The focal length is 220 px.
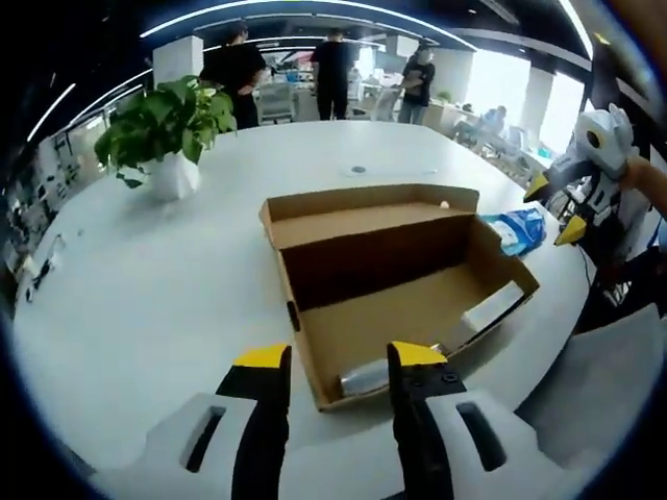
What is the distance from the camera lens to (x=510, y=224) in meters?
0.385

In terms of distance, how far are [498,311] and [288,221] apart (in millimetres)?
319

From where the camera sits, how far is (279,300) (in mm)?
269

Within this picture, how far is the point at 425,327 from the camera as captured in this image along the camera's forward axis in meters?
0.250

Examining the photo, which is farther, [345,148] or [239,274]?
[345,148]

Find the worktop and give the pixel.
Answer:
(145,280)

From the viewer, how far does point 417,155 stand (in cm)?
68.2

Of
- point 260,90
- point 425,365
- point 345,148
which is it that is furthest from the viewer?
point 260,90

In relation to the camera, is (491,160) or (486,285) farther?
(491,160)

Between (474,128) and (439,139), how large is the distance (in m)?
3.293

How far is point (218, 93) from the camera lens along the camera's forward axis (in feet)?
1.202

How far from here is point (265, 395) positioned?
2.41 inches

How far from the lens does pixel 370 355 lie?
0.224m

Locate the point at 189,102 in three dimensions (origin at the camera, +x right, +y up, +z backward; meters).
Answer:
(-0.313, 0.300, -0.294)

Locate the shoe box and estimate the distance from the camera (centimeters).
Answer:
[401, 286], 29.4 centimeters

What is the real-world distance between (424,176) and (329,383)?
55.3 centimetres

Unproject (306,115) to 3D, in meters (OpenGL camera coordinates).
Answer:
(-0.459, 1.778, -2.530)

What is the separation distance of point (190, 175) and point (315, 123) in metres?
0.673

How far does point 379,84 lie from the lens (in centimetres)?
285.7
